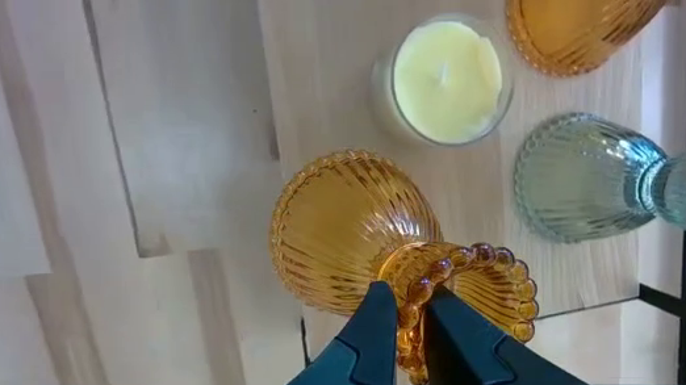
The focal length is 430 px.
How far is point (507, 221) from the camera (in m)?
0.235
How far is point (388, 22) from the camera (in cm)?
20.6
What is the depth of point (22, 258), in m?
0.227
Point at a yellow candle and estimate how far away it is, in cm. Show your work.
Location: (446, 66)
Edge pixels: (417, 26), (474, 140)
Size in the image = sqrt((474 - 417)^2 + (140 - 26)^2) = 127 px
True size ≈ 5.2 cm
Depth = focal length * true size / size in the image = 430 * 5.2 / 127 = 17.6 cm
